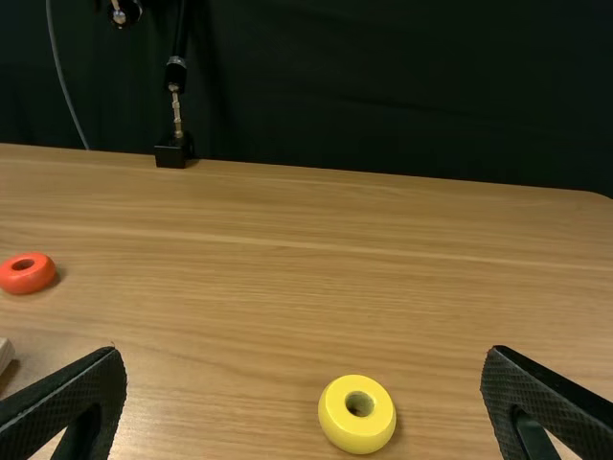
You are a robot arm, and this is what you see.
1. How far does point [98, 285] lie from the point of view of this shot (centimeters)? A rough figure will do. Say it as you would aloud.
thirty-four centimetres
2. How far does point [229, 209] lie from the point of view of this shot (centimeters)? A rough figure will do. Say it as you would aloud.
forty-eight centimetres
3. How far does point [233, 242] lie from the point of view of this shot (centimeters)? A rough figure will do. Say it as you would aloud.
forty-one centimetres
4. How far does point [33, 363] lie from the point of view of this shot (centimeters)? A rough figure will do. Say it as you would aloud.
twenty-seven centimetres
